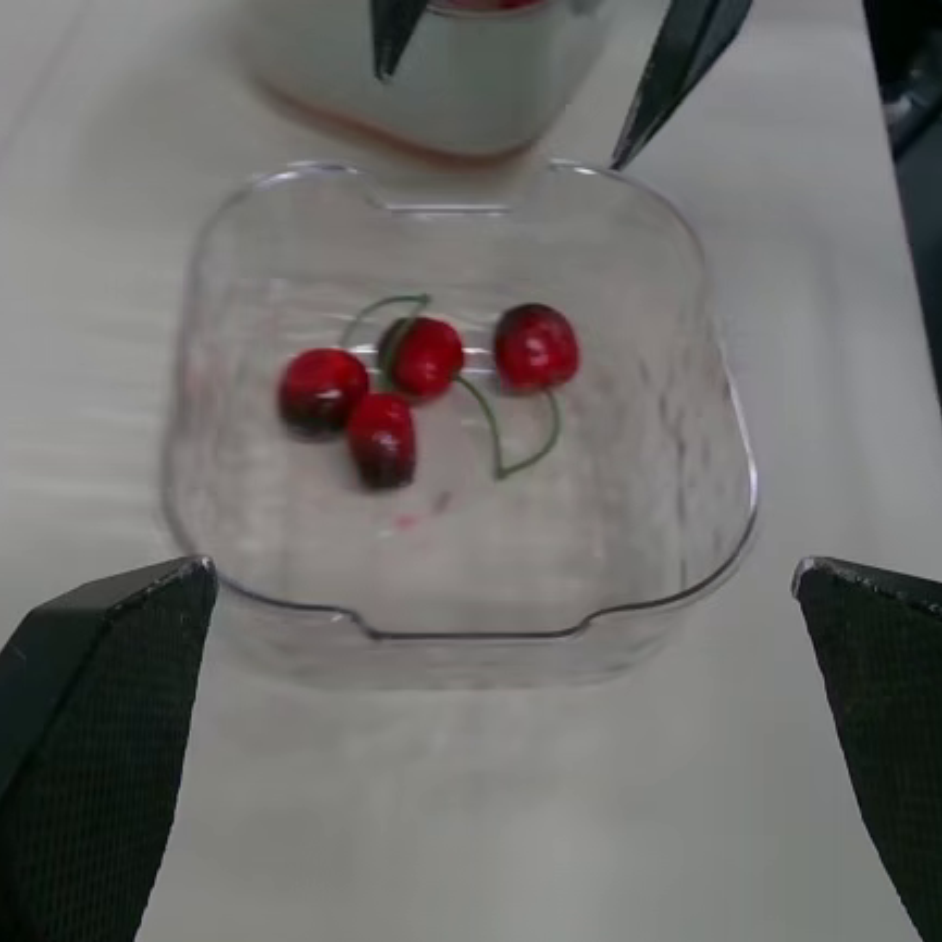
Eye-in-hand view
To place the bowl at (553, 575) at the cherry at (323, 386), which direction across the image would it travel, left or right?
Left
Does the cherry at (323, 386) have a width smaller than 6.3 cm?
Yes
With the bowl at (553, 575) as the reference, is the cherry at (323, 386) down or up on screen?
Up
